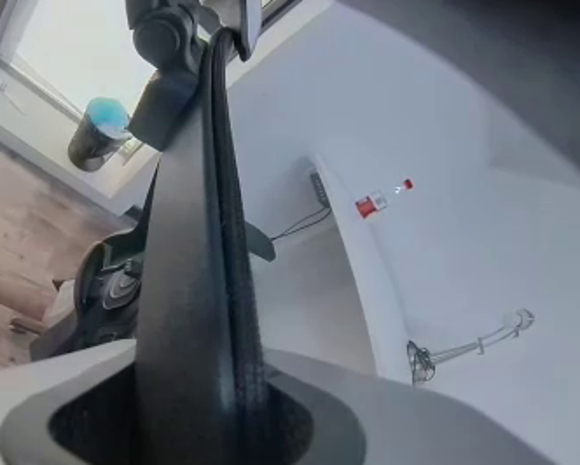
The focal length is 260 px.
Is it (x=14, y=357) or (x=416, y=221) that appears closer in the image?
(x=14, y=357)

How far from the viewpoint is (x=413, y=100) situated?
936mm

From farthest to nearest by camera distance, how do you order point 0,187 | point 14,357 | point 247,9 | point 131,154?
point 131,154, point 0,187, point 14,357, point 247,9

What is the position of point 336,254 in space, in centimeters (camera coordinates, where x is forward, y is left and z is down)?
(121.4, -20.4, 9.5)

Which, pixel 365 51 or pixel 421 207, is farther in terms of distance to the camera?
pixel 421 207

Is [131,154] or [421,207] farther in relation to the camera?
[421,207]

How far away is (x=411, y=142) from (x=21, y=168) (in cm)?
163.7

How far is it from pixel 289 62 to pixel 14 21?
1.20 meters

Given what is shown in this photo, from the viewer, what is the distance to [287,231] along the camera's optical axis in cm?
125.6

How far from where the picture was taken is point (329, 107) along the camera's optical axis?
2.926 ft

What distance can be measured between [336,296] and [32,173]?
4.655 ft

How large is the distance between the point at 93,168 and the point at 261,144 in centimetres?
77.8

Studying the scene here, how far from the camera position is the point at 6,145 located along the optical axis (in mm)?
638

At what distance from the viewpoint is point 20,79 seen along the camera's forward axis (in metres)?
0.67

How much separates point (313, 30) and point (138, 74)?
782 mm

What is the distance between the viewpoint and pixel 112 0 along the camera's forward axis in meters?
0.65

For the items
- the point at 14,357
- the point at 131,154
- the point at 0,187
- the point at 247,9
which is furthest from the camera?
the point at 131,154

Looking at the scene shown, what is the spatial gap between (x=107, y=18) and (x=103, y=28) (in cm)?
5.0

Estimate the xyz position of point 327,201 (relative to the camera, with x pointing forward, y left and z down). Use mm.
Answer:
(867, -120, -95)

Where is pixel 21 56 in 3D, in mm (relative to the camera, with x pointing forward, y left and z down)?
(632, 1147, -840)

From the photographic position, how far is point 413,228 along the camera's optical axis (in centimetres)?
135.9

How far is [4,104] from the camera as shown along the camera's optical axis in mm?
598

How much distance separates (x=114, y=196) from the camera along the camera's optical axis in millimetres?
983
